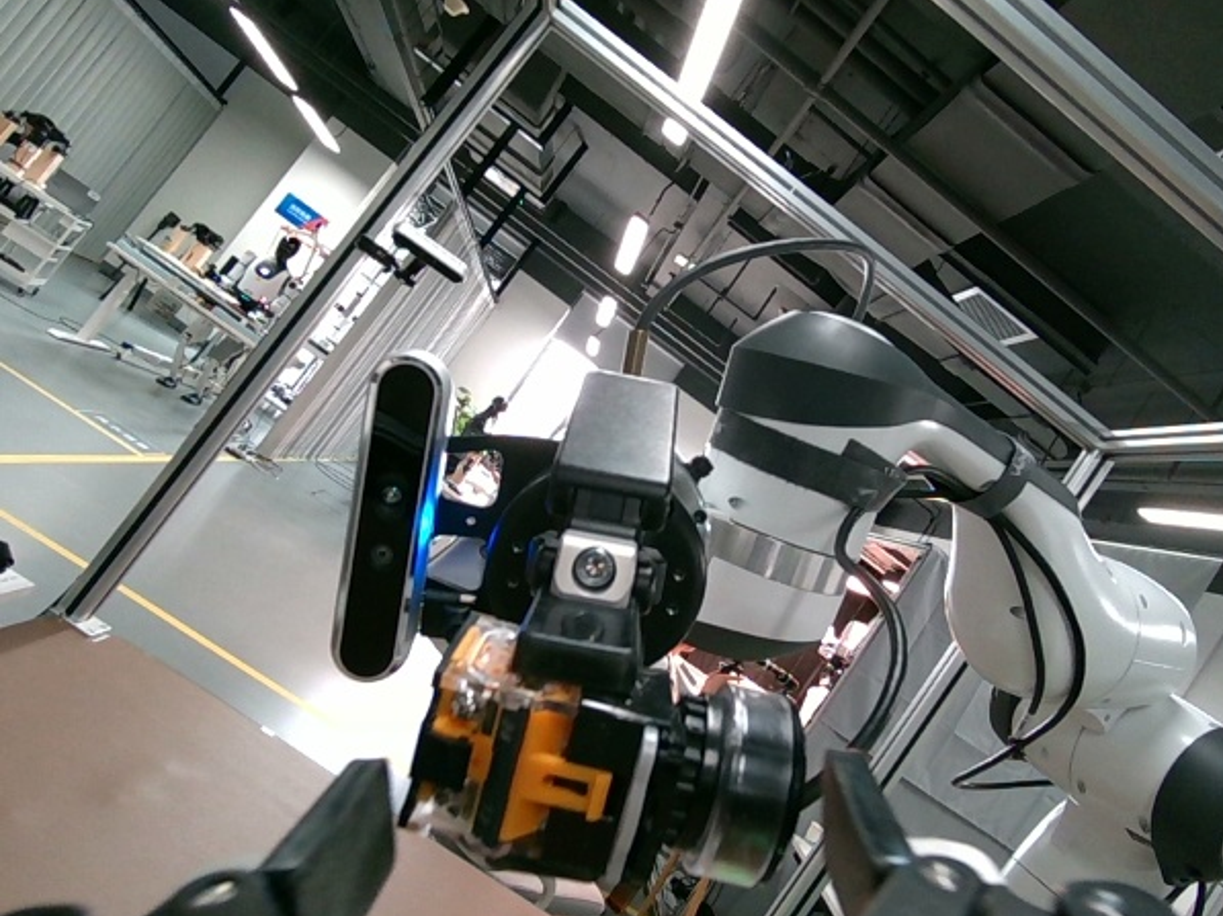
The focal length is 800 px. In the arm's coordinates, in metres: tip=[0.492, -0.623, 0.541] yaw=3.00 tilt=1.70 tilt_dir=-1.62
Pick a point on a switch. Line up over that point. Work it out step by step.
Switch: at (537, 771)
Going straight down, the gripper lands at: (612, 776)
Error right in the picture ≈ -0.014 m
Error up in the picture ≈ -0.021 m
Picture right, in the arm's axes = (cos(yaw), sin(yaw)) = (cos(3.00), sin(3.00)) = (-0.990, 0.141)
Picture up, in the arm's axes = (-sin(yaw), cos(yaw)) = (-0.141, -0.990)
Move = error right × picture right + error up × picture up = -0.014 × (-0.990, 0.141) + (-0.021) × (-0.141, -0.990) = (0.017, 0.019) m
Target = tip + move = (0.492, -0.623) + (0.017, 0.019) = (0.509, -0.604) m
Distance to move = √(0.017² + 0.019²) = 0.025 m
Lined up to begin with (within 0.02 m)? 0.025 ≥ 0.02, so no
